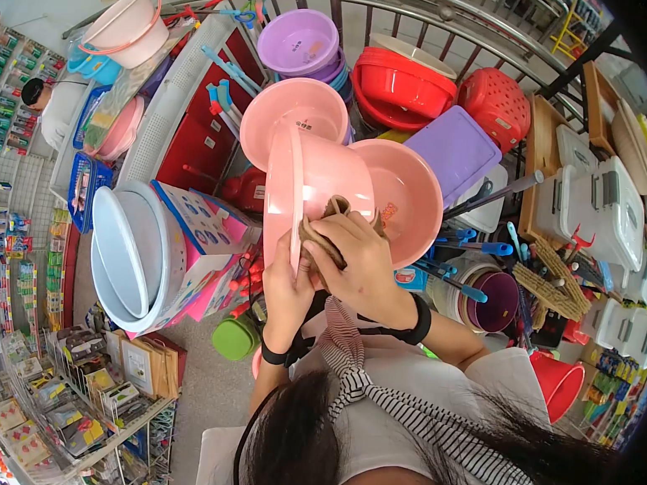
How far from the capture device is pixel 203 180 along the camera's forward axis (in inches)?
43.06

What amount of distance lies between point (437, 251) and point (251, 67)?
1434mm

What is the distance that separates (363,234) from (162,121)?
92.9 centimetres

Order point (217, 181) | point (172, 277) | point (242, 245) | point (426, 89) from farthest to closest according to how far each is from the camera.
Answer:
point (217, 181), point (242, 245), point (426, 89), point (172, 277)

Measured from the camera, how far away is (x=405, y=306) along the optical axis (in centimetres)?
26.8

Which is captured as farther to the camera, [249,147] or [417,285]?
[417,285]

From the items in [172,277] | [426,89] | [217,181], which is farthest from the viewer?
[217,181]

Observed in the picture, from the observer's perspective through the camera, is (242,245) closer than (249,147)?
No

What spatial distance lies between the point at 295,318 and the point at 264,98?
687 millimetres

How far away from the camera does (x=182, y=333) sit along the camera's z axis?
144.9 cm

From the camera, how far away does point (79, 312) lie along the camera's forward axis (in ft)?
5.268

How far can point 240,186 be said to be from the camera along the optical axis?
4.483 feet

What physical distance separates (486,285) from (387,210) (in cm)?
42.8

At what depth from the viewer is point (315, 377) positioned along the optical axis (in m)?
0.281

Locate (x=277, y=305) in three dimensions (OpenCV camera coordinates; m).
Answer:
(-0.055, 0.076, 0.301)

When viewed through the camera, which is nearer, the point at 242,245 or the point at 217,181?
the point at 242,245

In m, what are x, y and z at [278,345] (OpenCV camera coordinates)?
(-0.056, 0.134, 0.311)

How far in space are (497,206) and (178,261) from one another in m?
1.196

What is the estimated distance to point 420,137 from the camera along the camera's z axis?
0.808 m

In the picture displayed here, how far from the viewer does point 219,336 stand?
1193mm

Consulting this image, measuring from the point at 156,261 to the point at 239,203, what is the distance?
947 millimetres

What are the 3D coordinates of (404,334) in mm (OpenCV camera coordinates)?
(96, 106, 275)

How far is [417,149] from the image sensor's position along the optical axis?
32.44 inches
